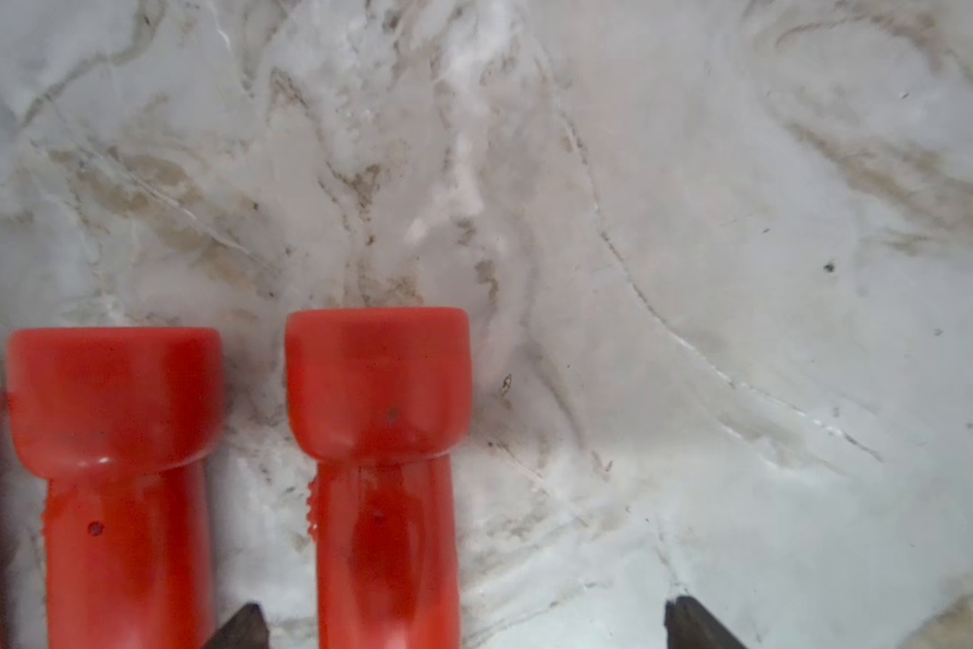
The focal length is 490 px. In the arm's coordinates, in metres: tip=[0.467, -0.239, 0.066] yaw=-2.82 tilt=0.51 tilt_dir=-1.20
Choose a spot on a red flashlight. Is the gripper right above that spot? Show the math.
Red flashlight: at (384, 500)
Where the gripper would land: (470, 536)
Error right in the picture ≈ -0.019 m
Error up in the picture ≈ 0.018 m
Picture right, in the arm's axes = (cos(yaw), sin(yaw)) = (cos(-2.82), sin(-2.82)) = (-0.949, -0.316)
Picture up, in the arm's axes = (-sin(yaw), cos(yaw)) = (0.316, -0.949)
Move = error right × picture right + error up × picture up = -0.019 × (-0.949, -0.316) + 0.018 × (0.316, -0.949) = (0.024, -0.011) m
Target = tip + move = (0.467, -0.239) + (0.024, -0.011) = (0.491, -0.250) m
Length of the move = √(0.024² + (-0.011)²) = 0.026 m
Lined up (within 0.02 m)? 0.026 ≥ 0.02, so no
